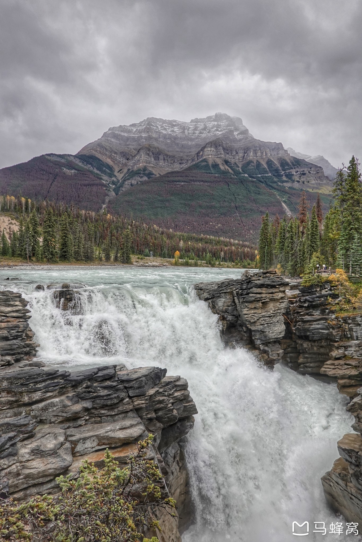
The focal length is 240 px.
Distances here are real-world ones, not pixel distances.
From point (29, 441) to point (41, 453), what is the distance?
80 cm

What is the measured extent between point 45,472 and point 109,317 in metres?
13.8

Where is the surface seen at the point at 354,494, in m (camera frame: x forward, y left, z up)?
(12.79, -9.16, -11.85)

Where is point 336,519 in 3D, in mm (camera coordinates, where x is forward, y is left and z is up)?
(13734, -8828, -14153)

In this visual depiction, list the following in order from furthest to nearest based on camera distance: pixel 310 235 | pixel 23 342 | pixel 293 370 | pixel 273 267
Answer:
pixel 273 267, pixel 310 235, pixel 293 370, pixel 23 342

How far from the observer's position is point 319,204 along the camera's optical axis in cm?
7219

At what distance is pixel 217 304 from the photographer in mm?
25672

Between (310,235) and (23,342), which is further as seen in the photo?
(310,235)

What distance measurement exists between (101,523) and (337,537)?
15411 mm

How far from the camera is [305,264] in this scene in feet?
157

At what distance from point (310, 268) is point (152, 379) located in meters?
33.0

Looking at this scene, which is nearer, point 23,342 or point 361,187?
point 23,342

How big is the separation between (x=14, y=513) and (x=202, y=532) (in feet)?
43.6

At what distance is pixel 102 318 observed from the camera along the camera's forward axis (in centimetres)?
2198

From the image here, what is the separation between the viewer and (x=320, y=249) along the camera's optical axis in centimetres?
5459

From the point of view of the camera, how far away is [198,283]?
31000 mm

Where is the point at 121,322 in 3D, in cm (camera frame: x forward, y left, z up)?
(2223, 544, -472)

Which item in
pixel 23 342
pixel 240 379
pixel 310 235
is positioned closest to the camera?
pixel 23 342

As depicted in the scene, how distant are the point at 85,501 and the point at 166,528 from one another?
27.2 feet

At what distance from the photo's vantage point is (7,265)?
66.6m

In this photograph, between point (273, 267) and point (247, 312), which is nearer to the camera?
point (247, 312)

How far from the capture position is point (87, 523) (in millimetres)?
5340

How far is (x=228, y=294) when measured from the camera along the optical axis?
2547cm
